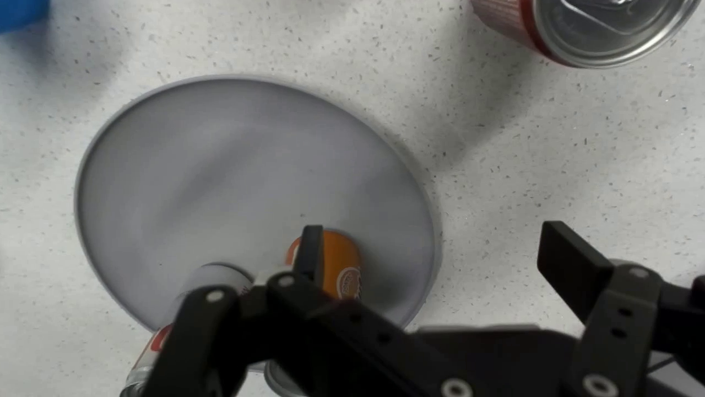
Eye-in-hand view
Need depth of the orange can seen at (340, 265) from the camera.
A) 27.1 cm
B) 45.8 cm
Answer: A)
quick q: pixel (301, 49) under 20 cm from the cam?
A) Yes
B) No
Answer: B)
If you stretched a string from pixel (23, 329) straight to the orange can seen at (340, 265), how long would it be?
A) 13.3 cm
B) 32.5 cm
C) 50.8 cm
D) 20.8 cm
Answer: B)
